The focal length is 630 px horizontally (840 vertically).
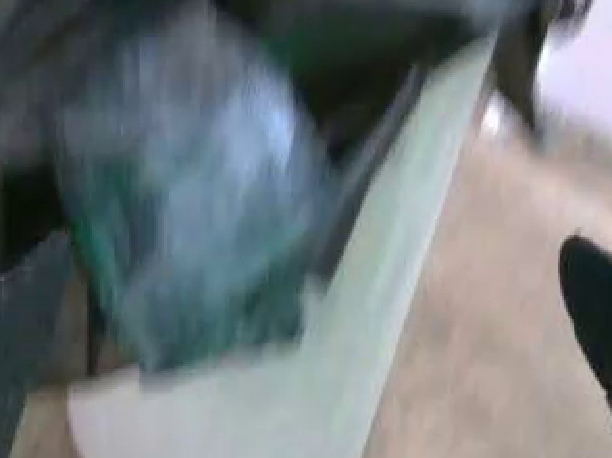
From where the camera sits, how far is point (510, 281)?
657 mm

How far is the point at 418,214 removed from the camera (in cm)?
30.3

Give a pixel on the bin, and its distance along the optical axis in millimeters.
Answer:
(287, 387), 313 millimeters

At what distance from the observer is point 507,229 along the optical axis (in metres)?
0.730

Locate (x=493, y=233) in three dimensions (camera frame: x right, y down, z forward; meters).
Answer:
(0.209, 0.005, 0.718)

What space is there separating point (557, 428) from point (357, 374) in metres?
0.259

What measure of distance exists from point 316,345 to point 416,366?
9.79 inches

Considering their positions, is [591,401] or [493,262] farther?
[493,262]

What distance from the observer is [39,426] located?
405 mm

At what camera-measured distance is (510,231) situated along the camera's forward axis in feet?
2.385

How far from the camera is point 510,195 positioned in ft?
2.607

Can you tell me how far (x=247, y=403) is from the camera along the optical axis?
1.019ft

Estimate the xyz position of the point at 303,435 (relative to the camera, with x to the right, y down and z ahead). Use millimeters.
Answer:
(-2, 84, 335)

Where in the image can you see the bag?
(226, 41)

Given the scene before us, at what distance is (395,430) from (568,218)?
415mm

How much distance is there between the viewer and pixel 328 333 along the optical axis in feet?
1.002

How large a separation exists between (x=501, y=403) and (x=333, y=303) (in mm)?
284
